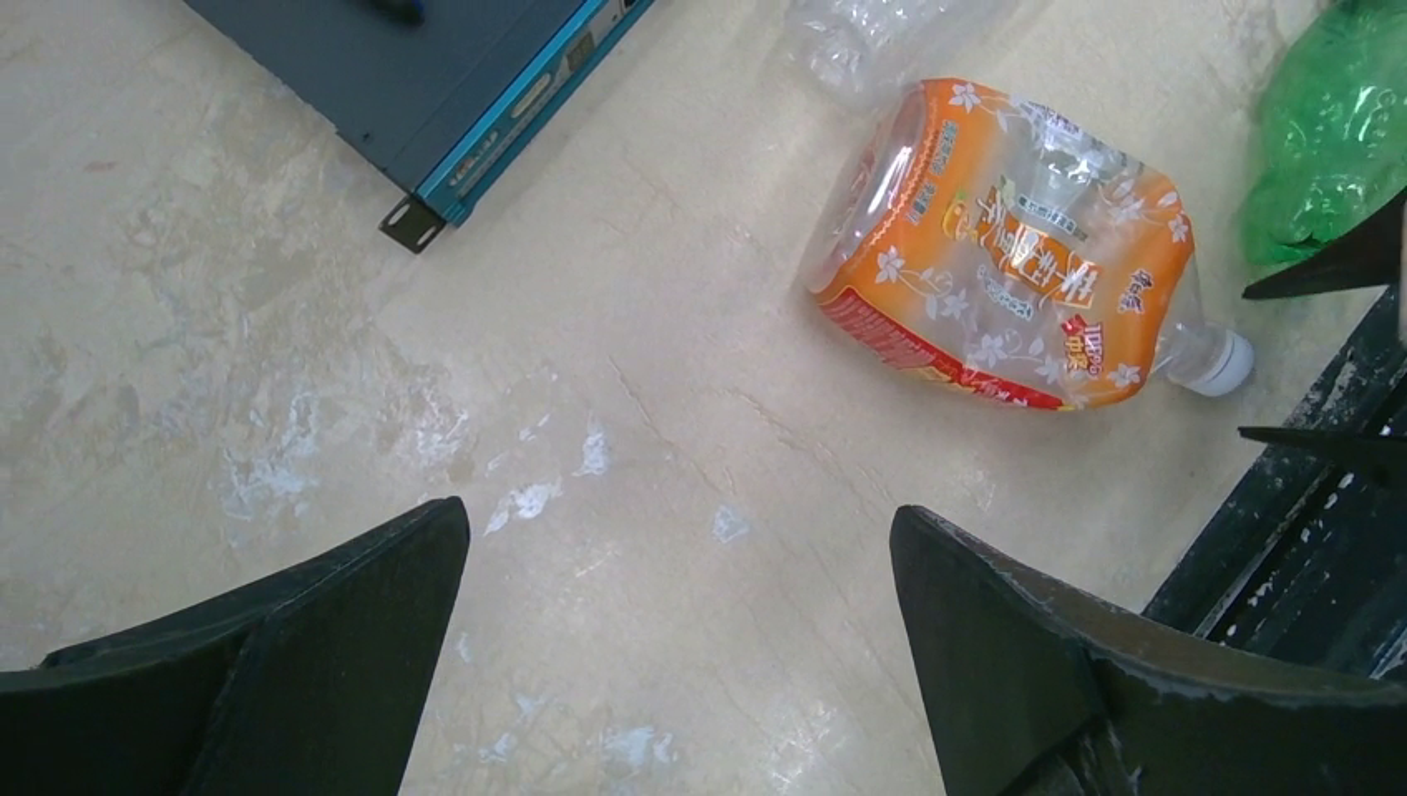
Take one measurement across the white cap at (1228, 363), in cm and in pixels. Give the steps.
Actual span ~ 2.8 cm
Endpoints: (1205, 395), (1245, 340)
Apparent span = sqrt((1245 - 1205)**2 + (395 - 340)**2) = 68 px
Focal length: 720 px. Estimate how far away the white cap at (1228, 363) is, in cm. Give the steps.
Depth = focal length * actual span / apparent span = 720 * 2.8 / 68 = 29.6 cm
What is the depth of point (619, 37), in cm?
33.7
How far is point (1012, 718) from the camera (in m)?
0.091
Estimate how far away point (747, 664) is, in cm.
33.1
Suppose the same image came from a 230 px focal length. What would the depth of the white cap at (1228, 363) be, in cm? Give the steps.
Depth = focal length * actual span / apparent span = 230 * 2.8 / 68 = 9.5 cm
